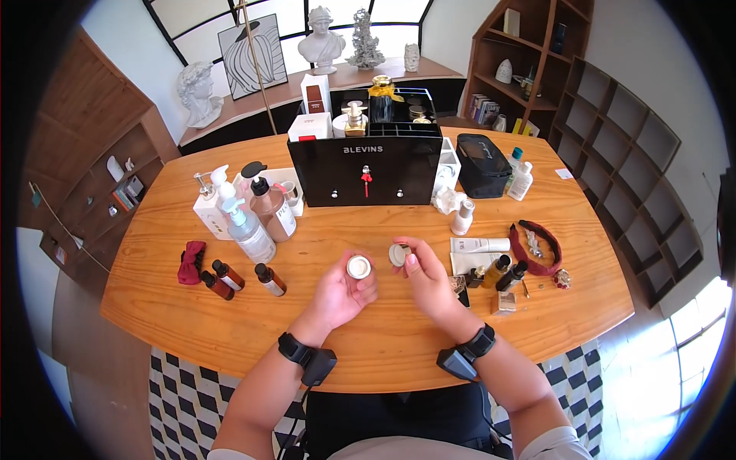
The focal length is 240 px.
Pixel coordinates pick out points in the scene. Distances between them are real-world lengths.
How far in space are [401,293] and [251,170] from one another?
0.364m

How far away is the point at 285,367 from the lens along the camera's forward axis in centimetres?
29.8

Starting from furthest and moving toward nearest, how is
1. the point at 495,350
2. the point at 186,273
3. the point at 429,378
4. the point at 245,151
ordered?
the point at 245,151, the point at 186,273, the point at 429,378, the point at 495,350

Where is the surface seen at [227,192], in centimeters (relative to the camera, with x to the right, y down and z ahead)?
(-29.7, -7.2, 39.7)

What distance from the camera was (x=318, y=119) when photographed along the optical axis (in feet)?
1.376

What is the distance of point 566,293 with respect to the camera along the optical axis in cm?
40.8

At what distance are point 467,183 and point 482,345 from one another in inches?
16.17

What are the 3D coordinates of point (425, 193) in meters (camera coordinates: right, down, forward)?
(0.123, -0.089, 0.594)

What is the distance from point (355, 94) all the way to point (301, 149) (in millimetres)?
232

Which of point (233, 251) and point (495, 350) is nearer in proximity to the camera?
point (495, 350)

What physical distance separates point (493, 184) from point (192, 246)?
2.543ft

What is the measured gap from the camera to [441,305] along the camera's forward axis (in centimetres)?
31.1

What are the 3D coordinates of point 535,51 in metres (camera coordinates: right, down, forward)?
(1.429, -1.598, 1.296)

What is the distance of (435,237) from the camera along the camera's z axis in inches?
20.13

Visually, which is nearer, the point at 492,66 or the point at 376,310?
the point at 376,310

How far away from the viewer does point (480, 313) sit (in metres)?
0.404

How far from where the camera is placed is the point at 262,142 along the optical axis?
2.488ft

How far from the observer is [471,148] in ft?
1.820

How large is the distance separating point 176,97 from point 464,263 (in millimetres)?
2080

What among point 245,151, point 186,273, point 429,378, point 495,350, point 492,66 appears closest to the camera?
point 495,350

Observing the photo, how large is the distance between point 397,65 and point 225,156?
199.5cm

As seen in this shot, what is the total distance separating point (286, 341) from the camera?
32.1 cm

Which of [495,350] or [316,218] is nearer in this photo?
[495,350]
